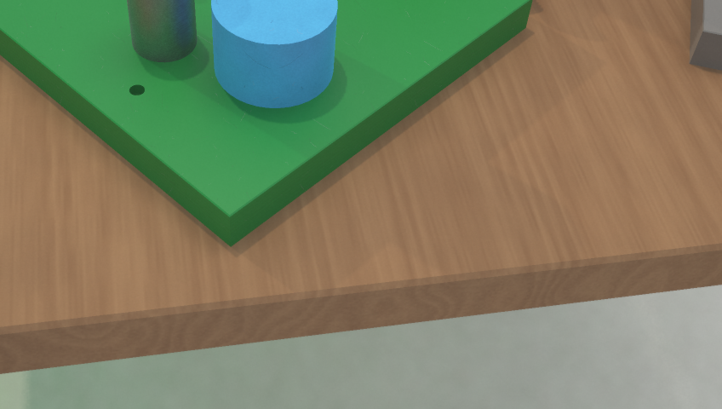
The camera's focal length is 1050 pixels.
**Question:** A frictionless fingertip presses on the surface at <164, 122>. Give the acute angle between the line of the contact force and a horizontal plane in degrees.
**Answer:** approximately 90°

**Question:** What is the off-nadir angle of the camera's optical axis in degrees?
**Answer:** approximately 40°

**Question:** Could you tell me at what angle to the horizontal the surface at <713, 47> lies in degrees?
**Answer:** approximately 90°

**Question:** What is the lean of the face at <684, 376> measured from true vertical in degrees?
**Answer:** approximately 90°

